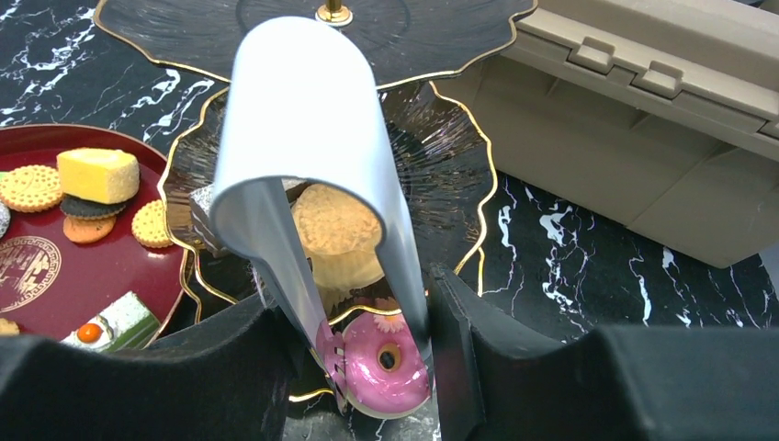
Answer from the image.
if the hand moves 9cm straight ahead, does it still fall short of the biscuit located at (30,190)
a) Yes
b) No
Answer:
a
the red tray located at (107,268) less than 14cm from the end effector fingertips
a) Yes
b) No
Answer:
b
Camera view: the biscuit located at (30,190) left or right of the gripper?
a) left
b) right
Answer:
a
